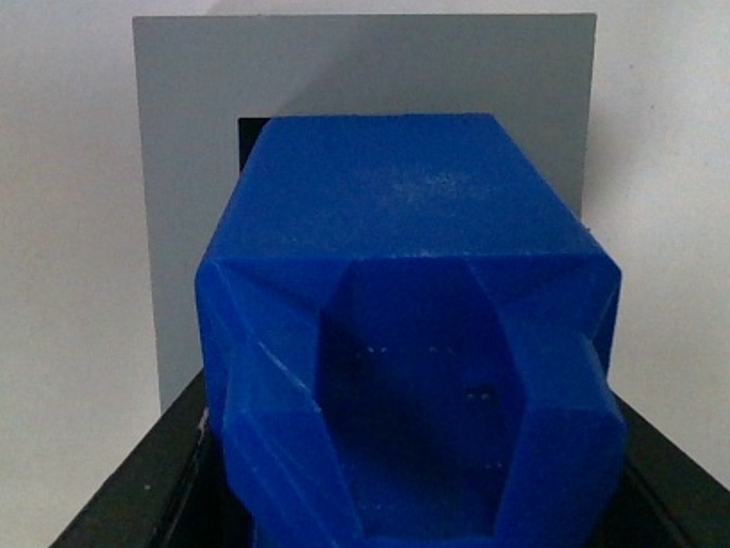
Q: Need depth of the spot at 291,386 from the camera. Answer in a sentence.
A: The range from the camera to the spot at 291,386 is 6.5 centimetres.
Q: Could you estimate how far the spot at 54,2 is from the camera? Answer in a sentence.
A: The spot at 54,2 appears at a camera distance of 20.0 centimetres.
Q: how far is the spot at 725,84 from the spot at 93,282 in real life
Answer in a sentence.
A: The real-world distance between the spot at 93,282 and the spot at 725,84 is approximately 21.3 centimetres.
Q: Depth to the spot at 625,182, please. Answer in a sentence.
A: The camera's distance to the spot at 625,182 comes out to 23.6 centimetres.
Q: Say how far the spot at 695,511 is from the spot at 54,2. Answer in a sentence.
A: The 3D distance between the spot at 695,511 and the spot at 54,2 comes to 20.6 centimetres.
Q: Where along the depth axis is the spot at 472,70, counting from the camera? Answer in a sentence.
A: Looking through the camera, the spot at 472,70 is about 13.2 centimetres away.
